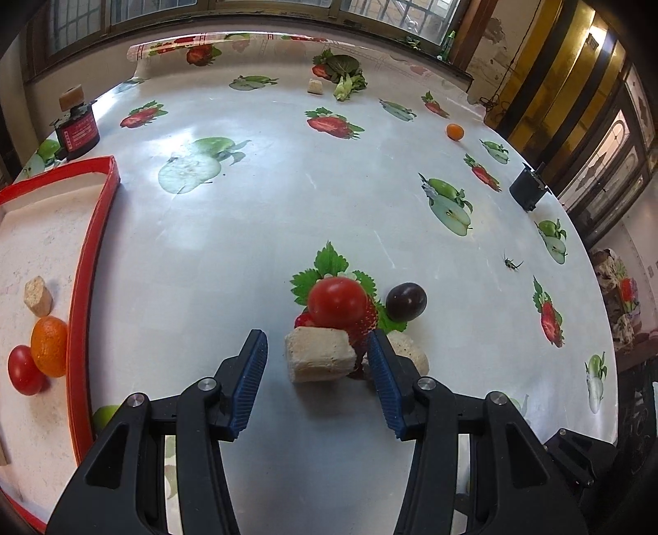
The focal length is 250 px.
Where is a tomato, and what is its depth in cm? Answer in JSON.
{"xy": [337, 303], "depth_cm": 13.4}
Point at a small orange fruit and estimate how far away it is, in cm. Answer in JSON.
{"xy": [455, 132], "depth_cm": 37.0}
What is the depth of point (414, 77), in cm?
43.4
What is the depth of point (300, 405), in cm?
12.5
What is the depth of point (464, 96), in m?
0.467
